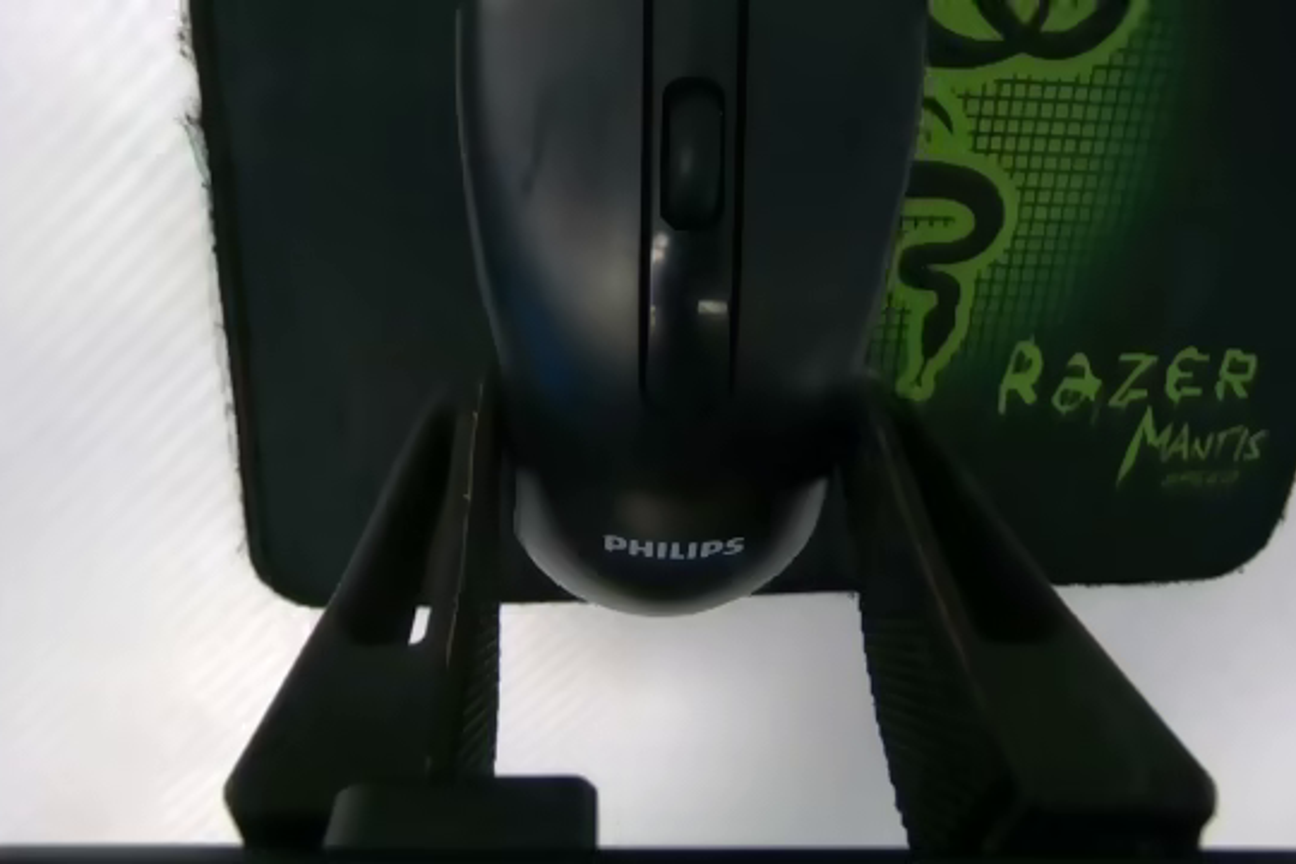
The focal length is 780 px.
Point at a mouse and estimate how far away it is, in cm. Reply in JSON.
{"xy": [690, 128], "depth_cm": 8.8}
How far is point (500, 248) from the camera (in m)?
0.100
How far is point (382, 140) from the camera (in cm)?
16.0
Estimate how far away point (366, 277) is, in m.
0.168
